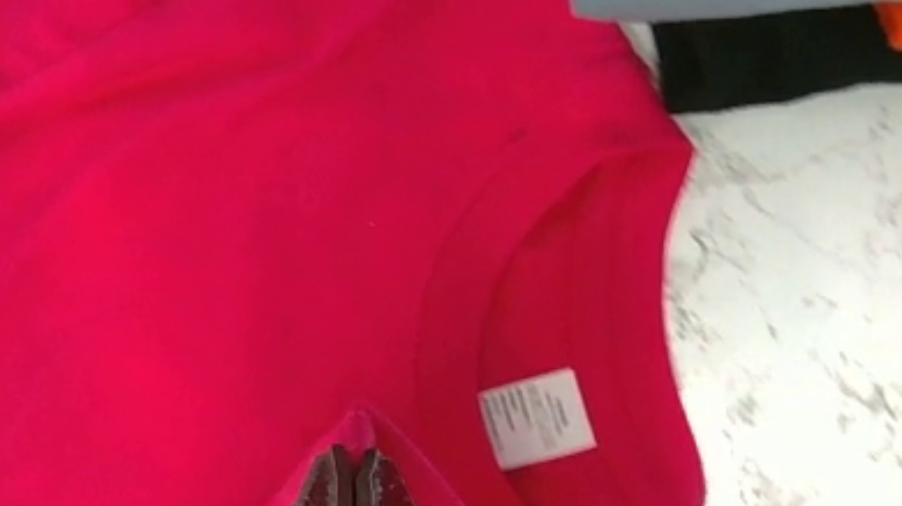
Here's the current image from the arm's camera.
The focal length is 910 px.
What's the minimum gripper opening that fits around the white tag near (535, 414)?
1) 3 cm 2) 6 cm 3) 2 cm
1
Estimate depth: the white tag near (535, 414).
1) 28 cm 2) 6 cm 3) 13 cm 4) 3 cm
1
